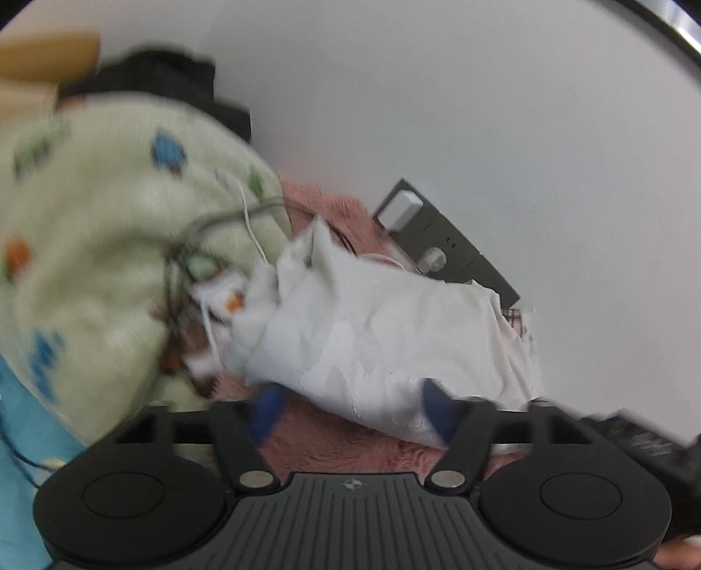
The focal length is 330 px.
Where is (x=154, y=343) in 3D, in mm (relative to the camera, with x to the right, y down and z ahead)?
(-158, 30, 225)

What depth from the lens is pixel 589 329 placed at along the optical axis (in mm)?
365

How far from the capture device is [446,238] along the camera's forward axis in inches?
18.04

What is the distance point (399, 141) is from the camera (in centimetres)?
48.3

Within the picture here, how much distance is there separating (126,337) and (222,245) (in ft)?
0.457

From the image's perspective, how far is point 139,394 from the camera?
0.208 m

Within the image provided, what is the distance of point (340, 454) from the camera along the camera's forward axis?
0.183 m

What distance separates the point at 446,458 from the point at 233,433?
0.055m

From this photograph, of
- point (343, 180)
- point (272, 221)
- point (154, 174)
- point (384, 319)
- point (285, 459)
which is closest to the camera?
point (285, 459)

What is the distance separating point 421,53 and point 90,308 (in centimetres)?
58.9

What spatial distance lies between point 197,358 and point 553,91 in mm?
549

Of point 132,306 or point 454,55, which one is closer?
point 132,306

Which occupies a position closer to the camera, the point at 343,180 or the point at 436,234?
the point at 436,234

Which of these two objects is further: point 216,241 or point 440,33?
point 440,33

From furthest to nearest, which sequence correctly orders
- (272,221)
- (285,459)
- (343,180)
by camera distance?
(343,180), (272,221), (285,459)

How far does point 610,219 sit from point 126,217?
55.9cm

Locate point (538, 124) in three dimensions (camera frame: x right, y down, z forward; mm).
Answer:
(262, -257, 358)

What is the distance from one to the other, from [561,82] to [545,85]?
0.092ft

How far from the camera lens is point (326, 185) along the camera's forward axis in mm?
573

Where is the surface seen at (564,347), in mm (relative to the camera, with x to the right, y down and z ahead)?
(294, 57, 388)

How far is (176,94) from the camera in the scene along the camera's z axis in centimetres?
38.4

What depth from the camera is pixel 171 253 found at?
0.268 m

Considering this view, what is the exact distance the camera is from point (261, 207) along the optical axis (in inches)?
15.17
